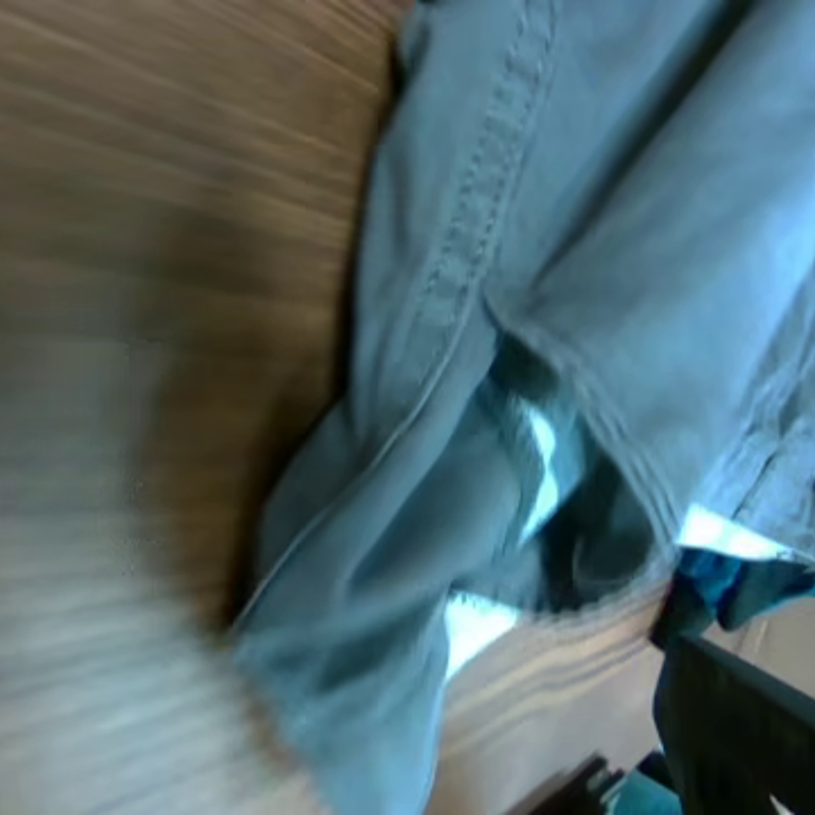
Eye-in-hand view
- Approach-axis distance from fingertips to the grey cloth seen at (684, 177), please. Measure in centimeters.
- 8.5 cm
- Need to know: does aligning with the grey cloth seen at (684, 177) require a leftward move of the jaws?
- no
